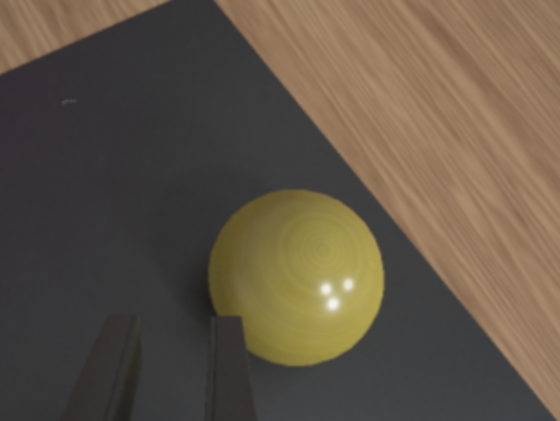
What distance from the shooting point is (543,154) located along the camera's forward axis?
0.322 meters

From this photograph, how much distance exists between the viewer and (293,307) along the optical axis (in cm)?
18.6

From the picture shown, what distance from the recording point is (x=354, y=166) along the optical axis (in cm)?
28.5

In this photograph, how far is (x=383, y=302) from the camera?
0.860 ft

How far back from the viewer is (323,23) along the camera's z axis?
314mm

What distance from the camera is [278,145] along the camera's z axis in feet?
0.909

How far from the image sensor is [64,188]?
0.239 meters

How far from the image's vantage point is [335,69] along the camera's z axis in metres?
0.305

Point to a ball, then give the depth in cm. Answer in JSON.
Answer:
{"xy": [297, 276], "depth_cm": 18.6}
